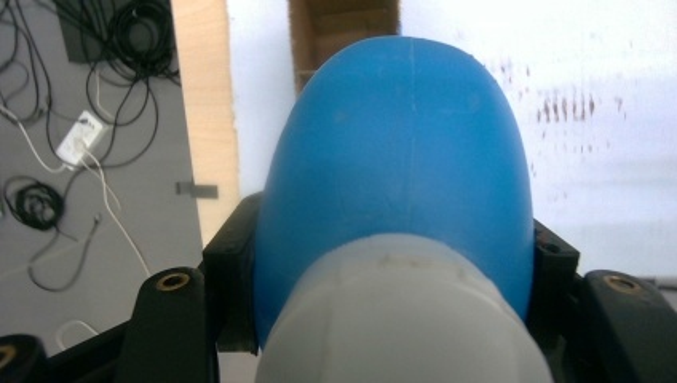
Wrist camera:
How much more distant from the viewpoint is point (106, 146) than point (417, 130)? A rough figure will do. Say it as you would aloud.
One thousand one hundred ninety-five millimetres.

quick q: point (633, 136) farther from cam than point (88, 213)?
No.

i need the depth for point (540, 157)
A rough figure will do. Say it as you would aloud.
Four hundred sixty-nine millimetres.

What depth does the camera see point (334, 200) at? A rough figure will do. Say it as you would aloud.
Sixty-six millimetres.

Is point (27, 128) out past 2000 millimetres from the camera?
No.

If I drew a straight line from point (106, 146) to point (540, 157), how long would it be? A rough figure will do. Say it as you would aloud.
One thousand three hundred eighty-three millimetres.

